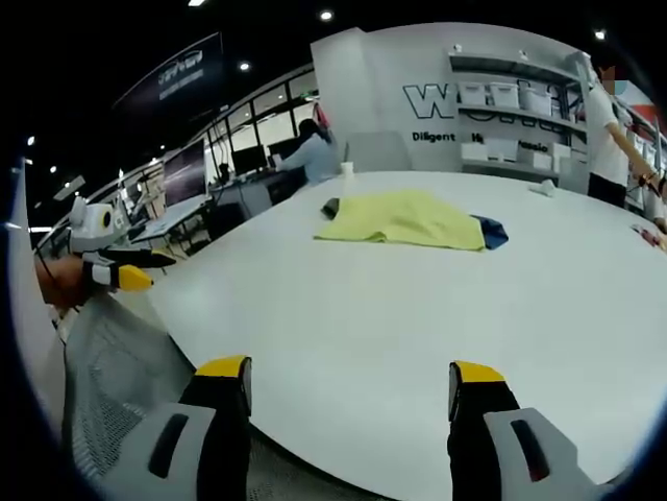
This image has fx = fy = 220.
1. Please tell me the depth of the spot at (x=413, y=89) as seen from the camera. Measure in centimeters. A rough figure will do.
196 centimeters
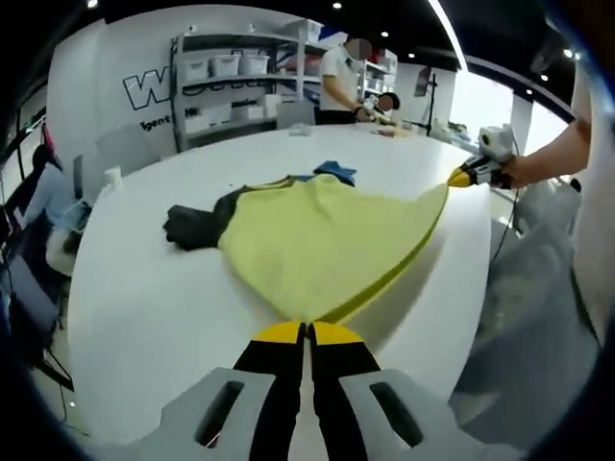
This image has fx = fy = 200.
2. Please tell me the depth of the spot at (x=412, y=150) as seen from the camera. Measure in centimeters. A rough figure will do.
93 centimeters
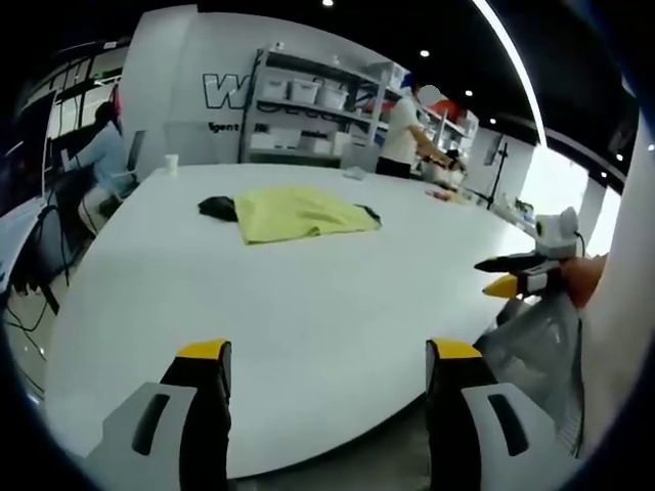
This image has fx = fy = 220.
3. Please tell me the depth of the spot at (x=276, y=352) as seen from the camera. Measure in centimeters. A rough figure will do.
22 centimeters
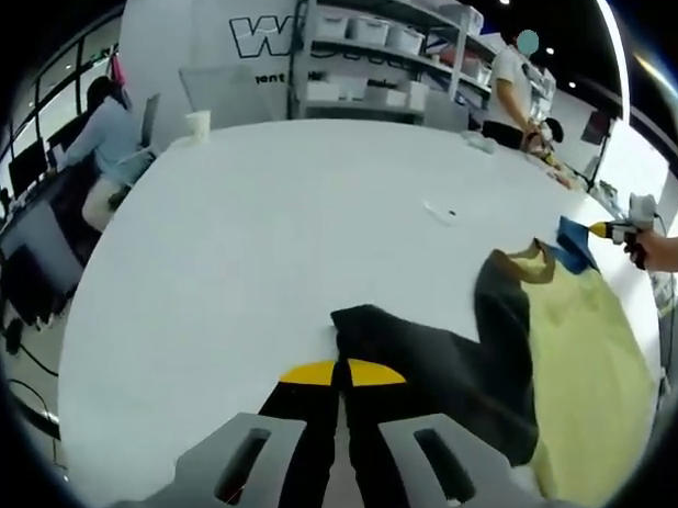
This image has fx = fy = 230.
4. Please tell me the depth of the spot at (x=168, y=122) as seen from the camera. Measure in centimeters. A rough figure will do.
144 centimeters
